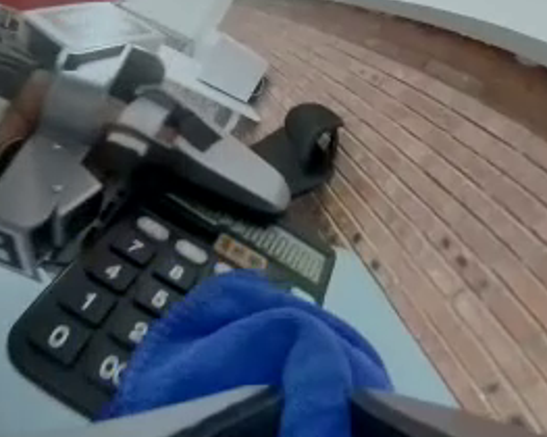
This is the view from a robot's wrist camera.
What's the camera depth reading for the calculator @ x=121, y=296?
5.2 inches.
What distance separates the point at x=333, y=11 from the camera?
54.0 inches.
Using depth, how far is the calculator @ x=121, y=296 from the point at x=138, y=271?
0.6 inches.
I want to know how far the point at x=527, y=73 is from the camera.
22.6 inches.
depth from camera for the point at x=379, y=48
40.7 inches.
